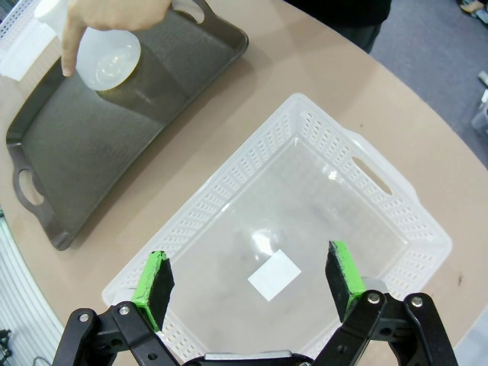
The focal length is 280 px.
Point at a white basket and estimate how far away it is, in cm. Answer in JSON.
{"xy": [300, 150], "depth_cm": 31.3}
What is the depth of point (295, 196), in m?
0.31
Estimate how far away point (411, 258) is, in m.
0.25
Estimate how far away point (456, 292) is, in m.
0.26
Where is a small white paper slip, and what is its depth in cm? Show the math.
Position in the image: (275, 274)
Edge pixels: (263, 263), (285, 287)
Size in pixels = √((285 − 263)² + (287 − 263)²) = 33 px
Real size ≈ 3.7 cm
Depth = focal length × real size / size in pixels = 280 × 3.7 / 33 = 31.4 cm
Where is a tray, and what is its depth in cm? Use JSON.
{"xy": [77, 137], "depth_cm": 36.4}
